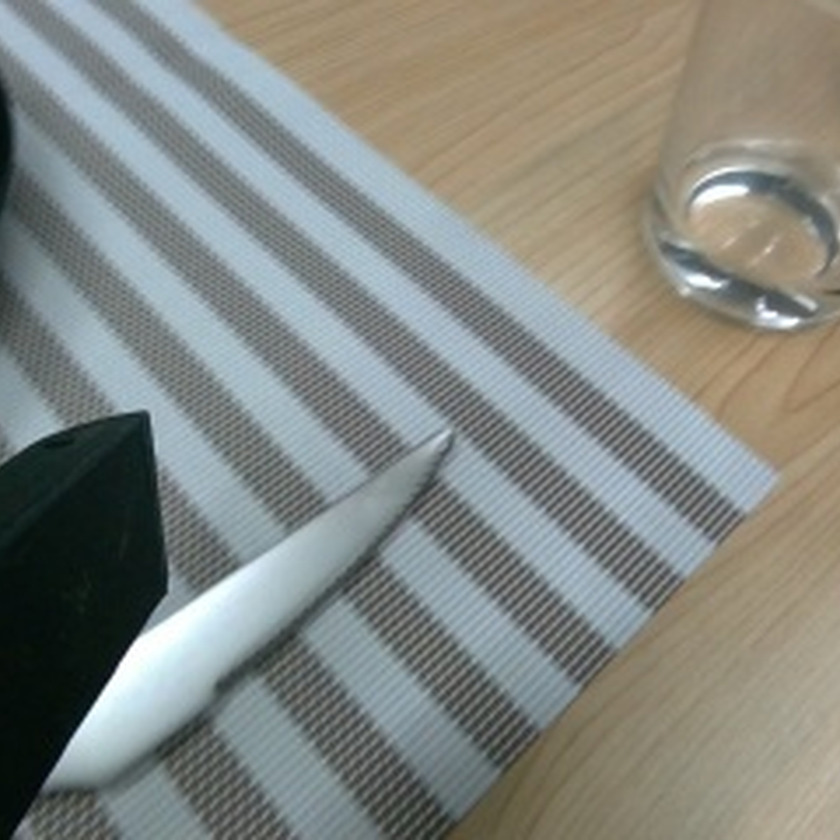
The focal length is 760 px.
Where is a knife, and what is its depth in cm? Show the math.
Location: (204, 642)
Endpoints: (222, 584), (272, 638)
Size in pixels = sqrt((272 - 222)**2 + (638 - 584)**2) = 74 px
Real size ~ 1.5 cm
Distance from the camera = focal length * real size / size in pixels = 760 * 1.5 / 74 = 15.4 cm
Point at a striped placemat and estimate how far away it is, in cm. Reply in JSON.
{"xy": [239, 288], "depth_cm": 20.0}
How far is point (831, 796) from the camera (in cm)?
14.6
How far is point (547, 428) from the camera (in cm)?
18.4
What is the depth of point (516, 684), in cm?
15.2
